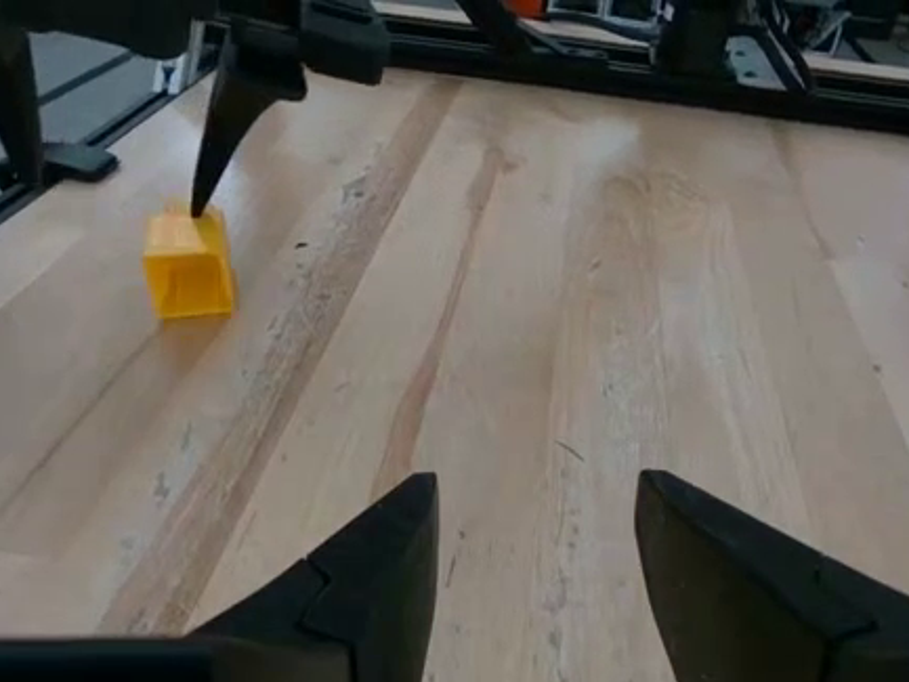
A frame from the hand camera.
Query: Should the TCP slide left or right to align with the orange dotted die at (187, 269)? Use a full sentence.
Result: The orange dotted die at (187, 269) is positioned to the gripper's left.
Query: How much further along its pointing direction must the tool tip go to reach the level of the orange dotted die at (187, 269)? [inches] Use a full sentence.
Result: Measured along the approach axis, the fingertips are short of the orange dotted die at (187, 269) by 7.1 in.
